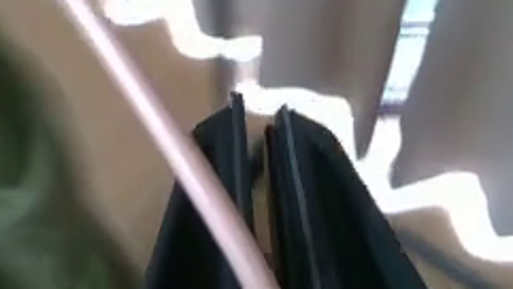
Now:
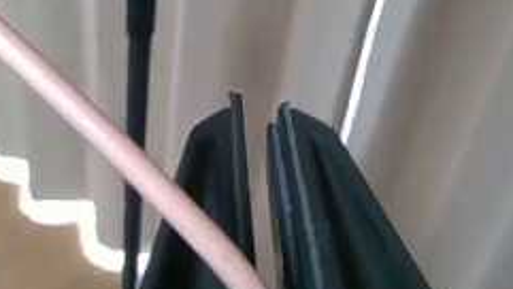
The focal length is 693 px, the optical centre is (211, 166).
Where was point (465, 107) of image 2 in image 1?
out of view
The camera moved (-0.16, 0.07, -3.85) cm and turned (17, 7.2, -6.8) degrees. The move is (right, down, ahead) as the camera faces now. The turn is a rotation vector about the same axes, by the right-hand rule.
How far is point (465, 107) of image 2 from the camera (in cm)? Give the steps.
In image 1: out of view, so can't triangulate
Estimated depth: about 68.5 cm
